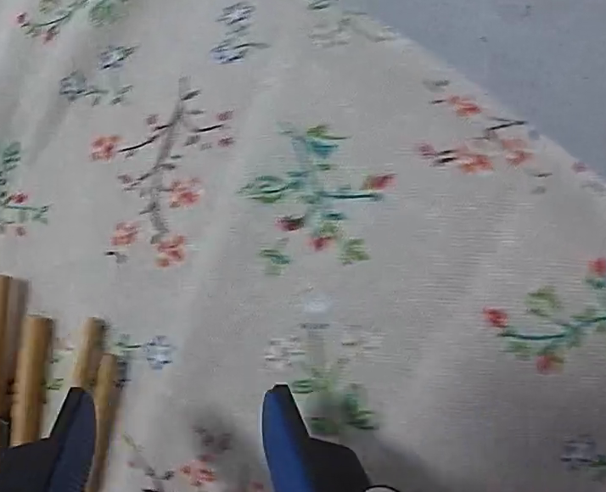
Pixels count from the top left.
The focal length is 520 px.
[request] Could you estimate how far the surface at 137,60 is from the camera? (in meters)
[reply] 0.17
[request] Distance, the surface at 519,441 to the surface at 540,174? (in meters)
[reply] 0.07
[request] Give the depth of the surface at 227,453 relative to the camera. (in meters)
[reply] 0.15
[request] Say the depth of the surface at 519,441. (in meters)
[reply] 0.13
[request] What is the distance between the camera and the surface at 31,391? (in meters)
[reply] 0.16
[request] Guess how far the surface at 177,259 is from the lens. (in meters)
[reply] 0.16
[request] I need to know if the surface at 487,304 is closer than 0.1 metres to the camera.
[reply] No.
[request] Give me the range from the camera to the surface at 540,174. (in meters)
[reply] 0.14
